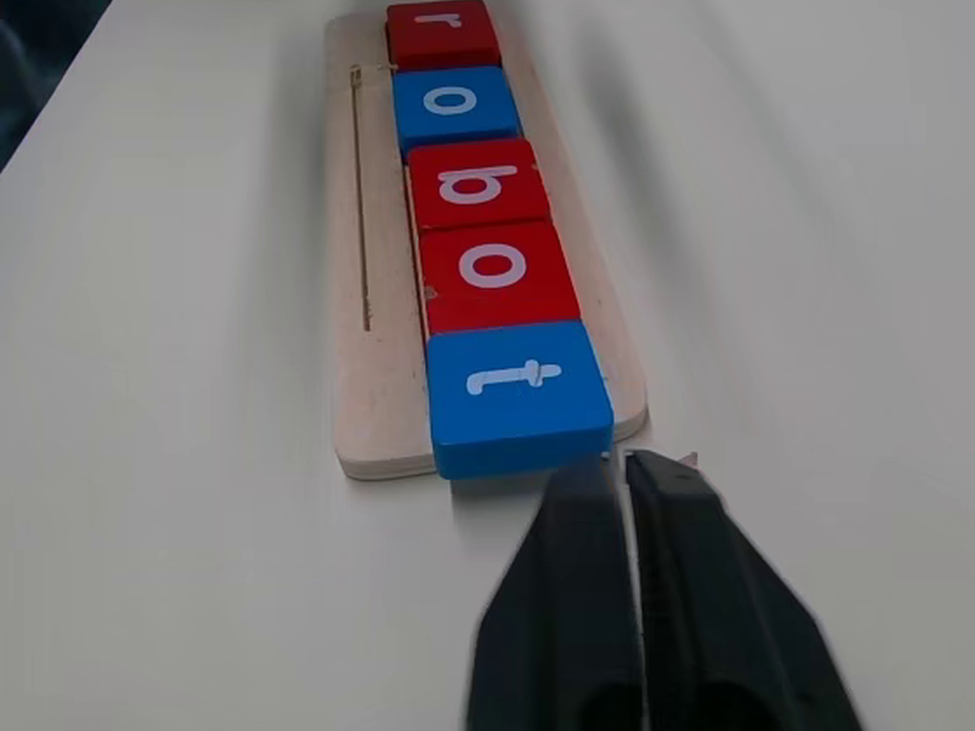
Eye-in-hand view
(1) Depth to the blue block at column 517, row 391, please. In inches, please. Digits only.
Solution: 4.7
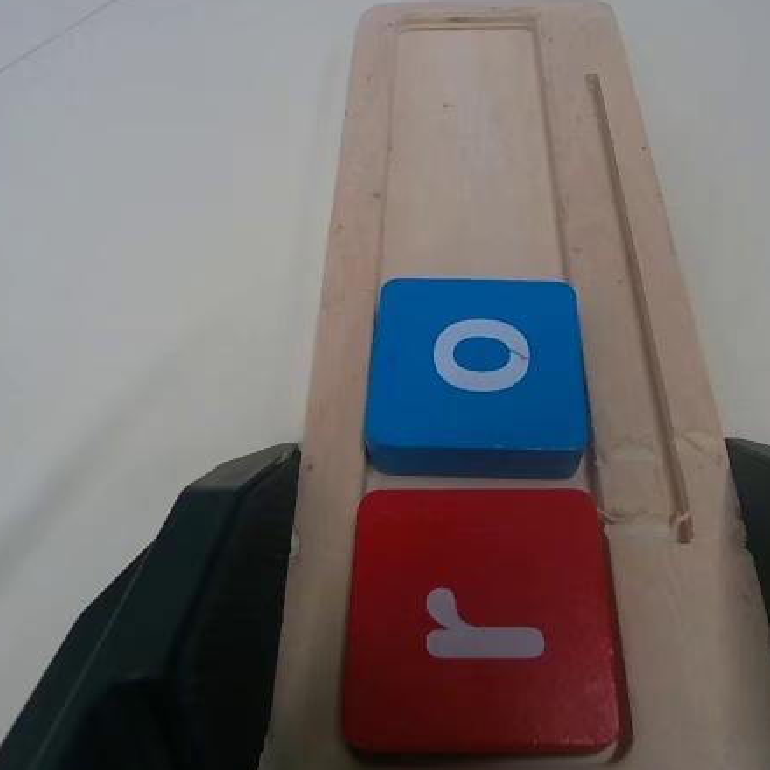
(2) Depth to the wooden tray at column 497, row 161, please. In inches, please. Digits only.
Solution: 5.5
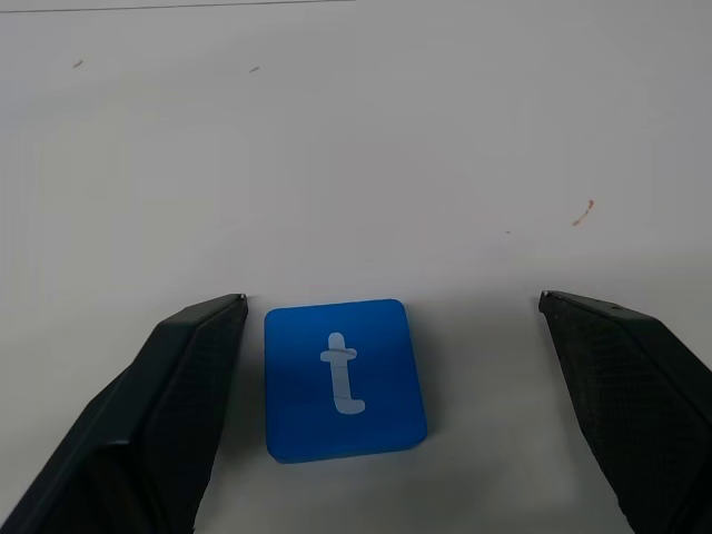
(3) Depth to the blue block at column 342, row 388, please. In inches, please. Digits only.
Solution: 3.5
